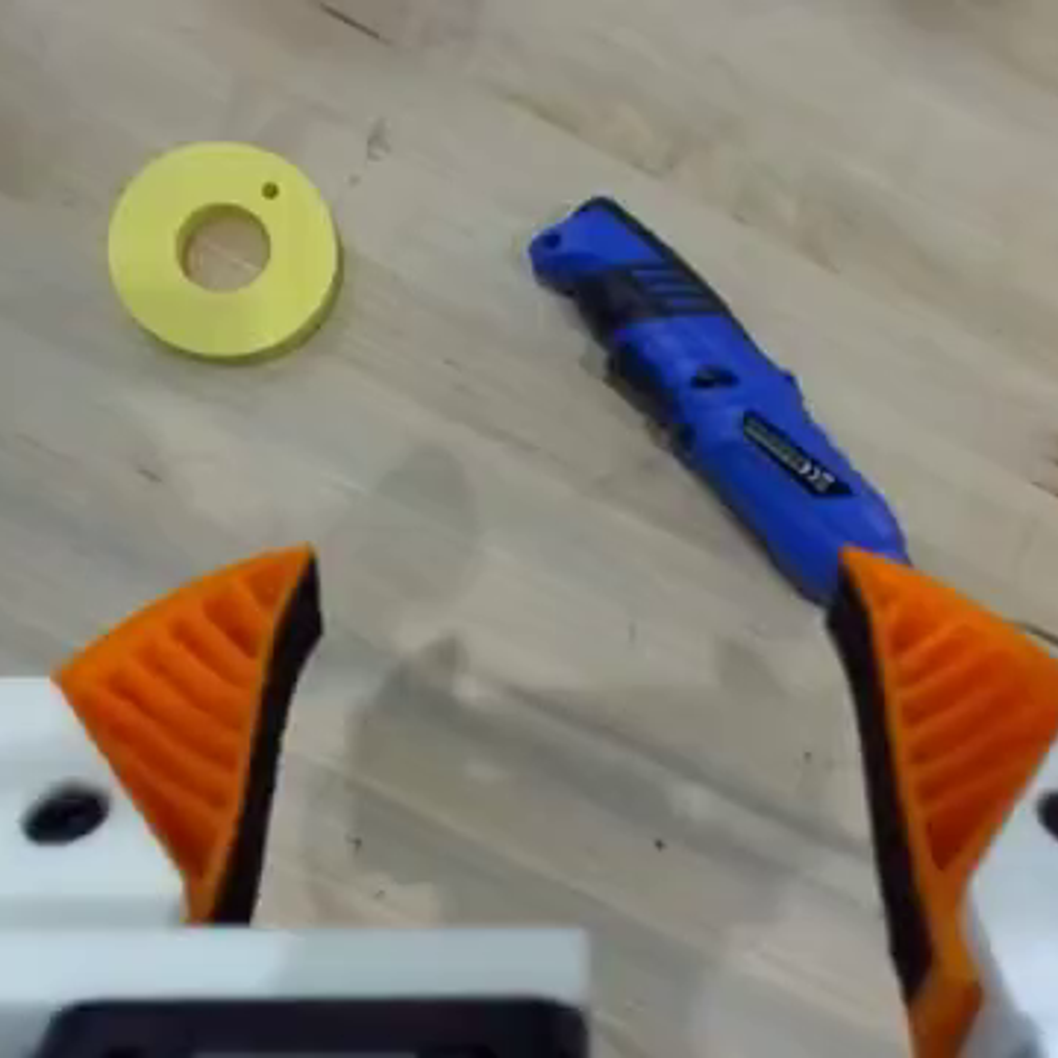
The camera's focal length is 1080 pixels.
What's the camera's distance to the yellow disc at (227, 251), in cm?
The camera is 44.3 cm from the yellow disc at (227, 251).
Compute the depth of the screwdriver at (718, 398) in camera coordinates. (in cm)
Approximately 42.1 cm.
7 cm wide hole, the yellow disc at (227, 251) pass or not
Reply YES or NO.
NO
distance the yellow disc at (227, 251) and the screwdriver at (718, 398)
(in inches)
I get 8.2 in.
